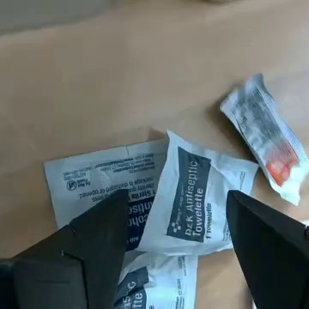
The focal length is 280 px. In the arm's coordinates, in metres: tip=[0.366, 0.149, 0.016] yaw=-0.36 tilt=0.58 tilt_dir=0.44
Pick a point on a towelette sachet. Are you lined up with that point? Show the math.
Towelette sachet: pixel (187, 206)
Spot straight below the gripper: (174, 204)
Error right in the picture ≈ 0.006 m
Error up in the picture ≈ -0.001 m
Picture right, in the arm's axes = (cos(yaw), sin(yaw)) = (cos(-0.36), sin(-0.36)) = (0.936, -0.352)
Picture up, in the arm's axes = (-sin(yaw), cos(yaw)) = (0.352, 0.936)
Move = error right · picture right + error up · picture up = 0.006 · (0.936, -0.352) + (-0.001) · (0.352, 0.936) = (0.005, -0.003) m
Target = tip + move = (0.366, 0.149) + (0.005, -0.003) = (0.371, 0.146) m
Distance to move = √(0.005² + (-0.003)²) = 0.006 m
Lined up (within 0.02 m)? 0.006 < 0.02, so yes
